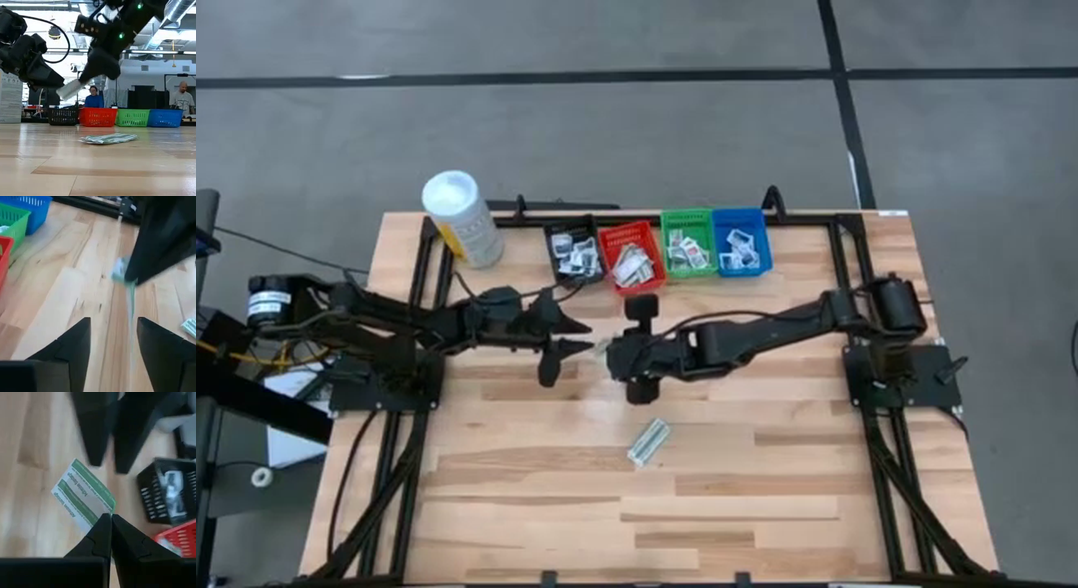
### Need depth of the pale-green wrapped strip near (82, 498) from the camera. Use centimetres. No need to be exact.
12

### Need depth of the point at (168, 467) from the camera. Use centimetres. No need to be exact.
33

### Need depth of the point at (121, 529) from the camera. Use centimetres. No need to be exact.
8

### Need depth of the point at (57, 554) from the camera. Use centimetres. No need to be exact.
20

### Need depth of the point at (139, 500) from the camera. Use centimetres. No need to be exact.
31

